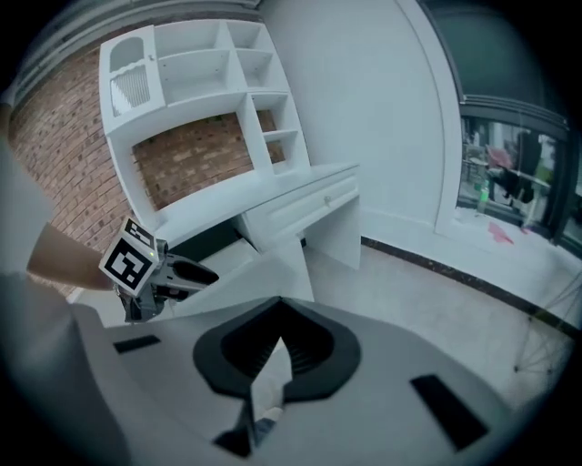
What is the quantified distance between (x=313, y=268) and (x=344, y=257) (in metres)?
0.258

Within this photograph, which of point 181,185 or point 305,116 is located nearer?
point 181,185

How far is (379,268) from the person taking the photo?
85.8 cm

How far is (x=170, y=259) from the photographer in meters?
0.205

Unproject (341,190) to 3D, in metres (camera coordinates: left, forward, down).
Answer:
(-0.230, 0.543, -0.175)

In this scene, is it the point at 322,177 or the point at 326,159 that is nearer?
the point at 322,177

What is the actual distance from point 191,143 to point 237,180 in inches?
15.19

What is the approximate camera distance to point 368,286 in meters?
0.777

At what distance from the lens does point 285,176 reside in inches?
25.68

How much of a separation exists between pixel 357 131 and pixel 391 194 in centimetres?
45.4

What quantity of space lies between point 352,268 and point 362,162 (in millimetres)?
749

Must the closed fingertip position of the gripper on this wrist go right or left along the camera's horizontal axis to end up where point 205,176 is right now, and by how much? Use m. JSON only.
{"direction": "left", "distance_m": 0.516}

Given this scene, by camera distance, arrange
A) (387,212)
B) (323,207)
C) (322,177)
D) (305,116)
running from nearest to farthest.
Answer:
(322,177) → (323,207) → (387,212) → (305,116)

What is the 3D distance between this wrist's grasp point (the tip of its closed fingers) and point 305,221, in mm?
383

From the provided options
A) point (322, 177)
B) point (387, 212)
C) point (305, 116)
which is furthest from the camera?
point (305, 116)

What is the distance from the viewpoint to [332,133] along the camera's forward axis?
2.741ft

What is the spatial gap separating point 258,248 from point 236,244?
80 millimetres

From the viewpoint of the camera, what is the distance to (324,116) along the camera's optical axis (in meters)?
0.796

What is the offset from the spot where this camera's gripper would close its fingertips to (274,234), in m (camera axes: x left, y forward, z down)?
(0.032, 0.310, -0.046)

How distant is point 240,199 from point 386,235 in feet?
3.305

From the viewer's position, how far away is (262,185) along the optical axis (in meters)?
0.582

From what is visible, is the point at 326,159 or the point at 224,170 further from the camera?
the point at 326,159

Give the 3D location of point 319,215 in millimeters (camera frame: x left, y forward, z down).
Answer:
(-123, 504, -63)

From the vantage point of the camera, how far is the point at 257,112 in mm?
788

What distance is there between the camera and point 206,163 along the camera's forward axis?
0.751 meters

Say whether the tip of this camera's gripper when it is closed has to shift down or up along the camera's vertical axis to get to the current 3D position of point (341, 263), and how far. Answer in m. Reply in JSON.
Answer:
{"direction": "down", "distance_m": 0.192}

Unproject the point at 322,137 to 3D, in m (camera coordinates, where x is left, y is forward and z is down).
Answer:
(-0.273, 0.916, -0.722)
